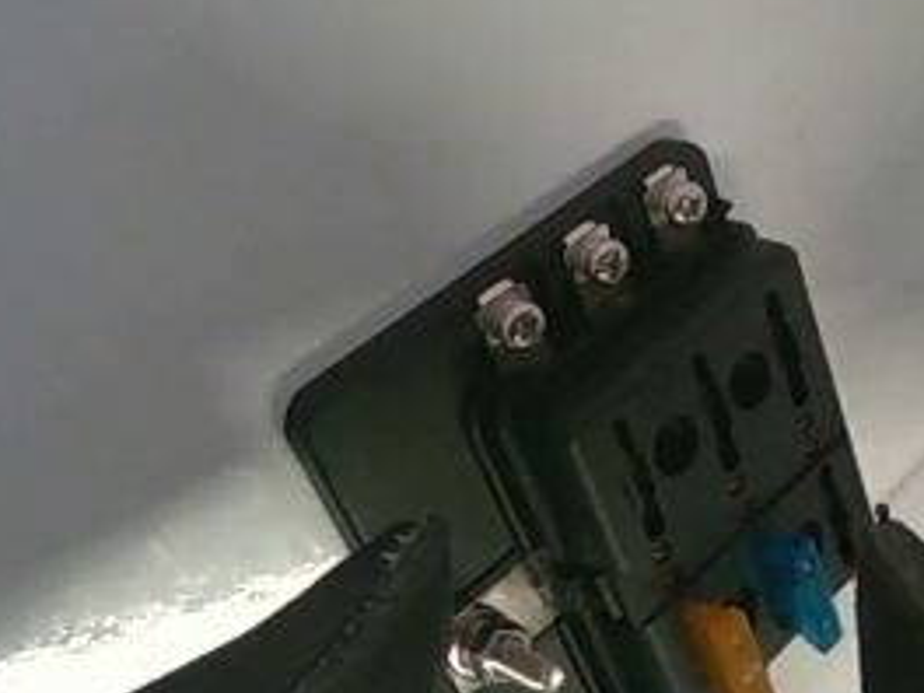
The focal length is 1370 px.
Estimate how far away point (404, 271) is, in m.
0.165
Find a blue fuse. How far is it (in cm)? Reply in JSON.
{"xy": [785, 558], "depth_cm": 19.2}
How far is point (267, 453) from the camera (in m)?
0.158
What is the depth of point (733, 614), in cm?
18.6
